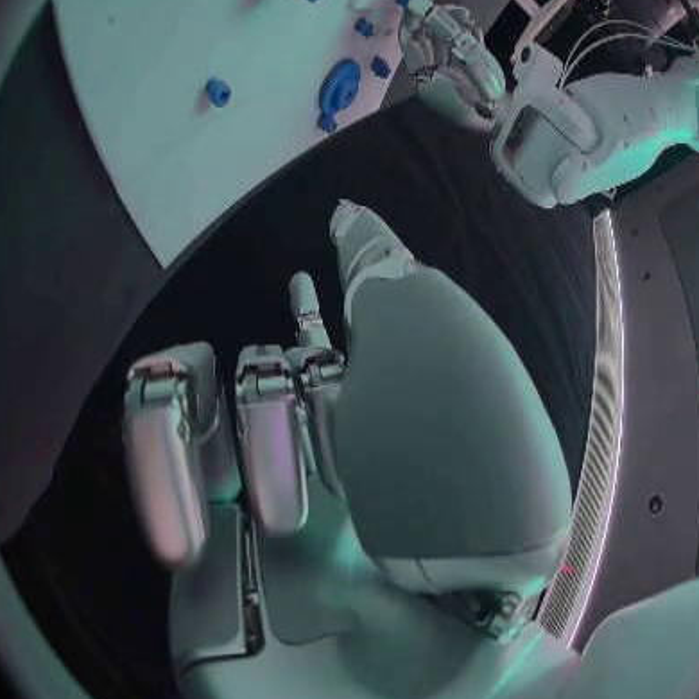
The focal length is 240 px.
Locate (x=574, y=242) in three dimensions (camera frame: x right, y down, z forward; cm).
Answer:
(172.2, -62.8, 126.7)

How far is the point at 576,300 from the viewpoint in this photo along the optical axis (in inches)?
44.81

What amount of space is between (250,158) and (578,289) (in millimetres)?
1935

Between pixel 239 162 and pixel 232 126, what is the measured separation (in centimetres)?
4.7

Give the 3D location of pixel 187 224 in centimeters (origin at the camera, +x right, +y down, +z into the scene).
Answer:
(-16.0, -9.3, 19.4)

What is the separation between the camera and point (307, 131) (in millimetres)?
248

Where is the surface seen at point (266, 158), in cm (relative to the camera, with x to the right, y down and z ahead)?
(-9.7, -16.7, 22.8)

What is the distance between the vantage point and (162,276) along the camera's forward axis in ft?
0.710

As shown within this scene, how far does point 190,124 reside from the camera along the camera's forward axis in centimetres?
11.5

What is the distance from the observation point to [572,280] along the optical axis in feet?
3.802

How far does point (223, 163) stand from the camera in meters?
0.177

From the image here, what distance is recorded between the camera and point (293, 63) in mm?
145

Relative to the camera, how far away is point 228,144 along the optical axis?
0.537 ft

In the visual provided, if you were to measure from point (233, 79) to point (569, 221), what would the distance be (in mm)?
2274

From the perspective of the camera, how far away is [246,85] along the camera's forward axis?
5.05 inches
